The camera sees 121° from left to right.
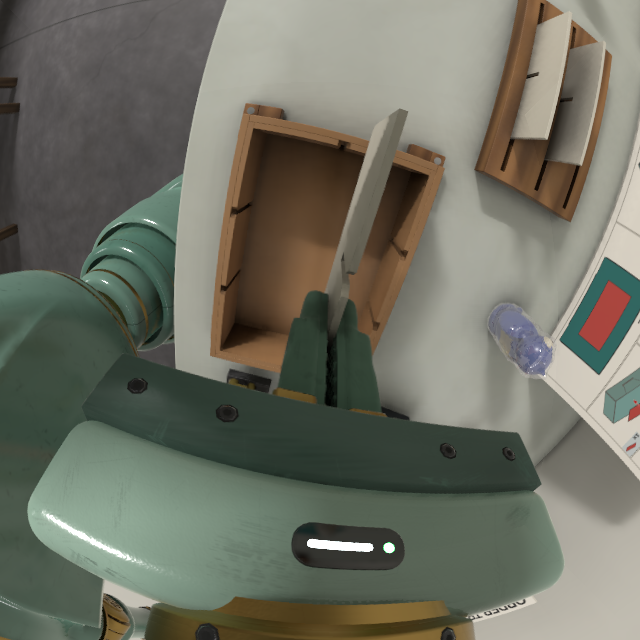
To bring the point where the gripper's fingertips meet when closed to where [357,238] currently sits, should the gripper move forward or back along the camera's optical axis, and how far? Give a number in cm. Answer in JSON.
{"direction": "back", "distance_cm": 5.2}

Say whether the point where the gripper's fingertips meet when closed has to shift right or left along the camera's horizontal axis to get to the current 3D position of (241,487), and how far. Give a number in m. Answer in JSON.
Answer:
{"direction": "left", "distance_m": 0.017}

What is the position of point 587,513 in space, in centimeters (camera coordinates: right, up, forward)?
(44.8, -32.4, 28.9)

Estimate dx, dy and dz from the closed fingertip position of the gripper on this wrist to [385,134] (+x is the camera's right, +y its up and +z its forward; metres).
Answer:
(0.019, 0.060, -0.063)

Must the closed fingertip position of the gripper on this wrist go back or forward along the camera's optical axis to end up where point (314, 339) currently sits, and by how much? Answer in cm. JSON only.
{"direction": "back", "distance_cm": 4.3}

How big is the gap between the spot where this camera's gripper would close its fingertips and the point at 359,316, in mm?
139

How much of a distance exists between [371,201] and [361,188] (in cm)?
3.5

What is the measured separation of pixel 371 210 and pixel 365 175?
36 millimetres

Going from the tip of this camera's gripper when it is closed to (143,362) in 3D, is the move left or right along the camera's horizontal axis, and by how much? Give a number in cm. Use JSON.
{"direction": "left", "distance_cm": 4.4}

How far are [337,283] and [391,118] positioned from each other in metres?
0.069

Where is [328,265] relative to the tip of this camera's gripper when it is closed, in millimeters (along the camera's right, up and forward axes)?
(4, 43, 110)

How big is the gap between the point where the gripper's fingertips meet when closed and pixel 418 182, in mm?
125

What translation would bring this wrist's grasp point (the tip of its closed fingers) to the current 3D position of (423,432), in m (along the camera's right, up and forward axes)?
(0.021, -0.031, -0.087)

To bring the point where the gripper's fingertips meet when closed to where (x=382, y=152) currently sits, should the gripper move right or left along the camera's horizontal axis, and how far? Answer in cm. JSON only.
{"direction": "right", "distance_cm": 1.7}

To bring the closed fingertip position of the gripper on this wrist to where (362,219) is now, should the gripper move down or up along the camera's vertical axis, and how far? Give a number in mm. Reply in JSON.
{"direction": "up", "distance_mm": 30}

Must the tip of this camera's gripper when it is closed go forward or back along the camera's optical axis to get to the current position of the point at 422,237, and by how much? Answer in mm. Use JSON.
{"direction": "forward", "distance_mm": 98}

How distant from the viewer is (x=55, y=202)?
949 mm

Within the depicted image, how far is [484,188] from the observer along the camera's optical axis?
0.732ft

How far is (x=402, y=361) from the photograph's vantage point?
1.048 feet

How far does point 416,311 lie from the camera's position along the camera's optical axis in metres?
0.288
